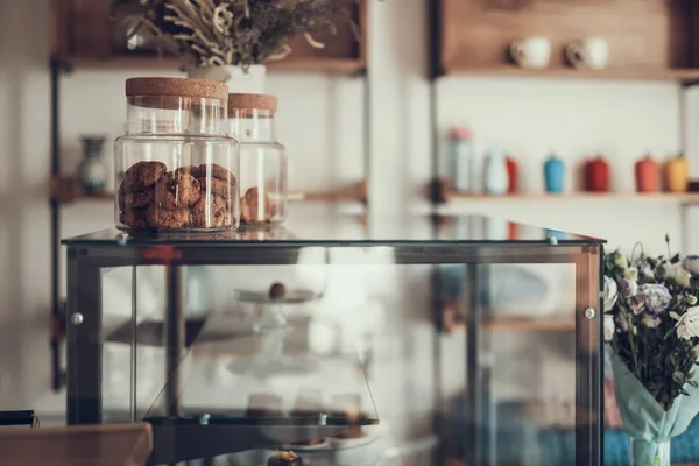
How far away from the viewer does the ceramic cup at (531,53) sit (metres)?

3.60 metres.

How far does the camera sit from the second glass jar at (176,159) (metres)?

1.72 metres.

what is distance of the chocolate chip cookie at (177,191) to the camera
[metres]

1.71 metres.

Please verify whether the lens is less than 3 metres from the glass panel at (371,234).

Yep.

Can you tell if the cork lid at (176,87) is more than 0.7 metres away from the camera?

Yep.

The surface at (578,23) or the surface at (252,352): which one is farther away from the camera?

The surface at (578,23).

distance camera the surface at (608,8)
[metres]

3.78 metres.

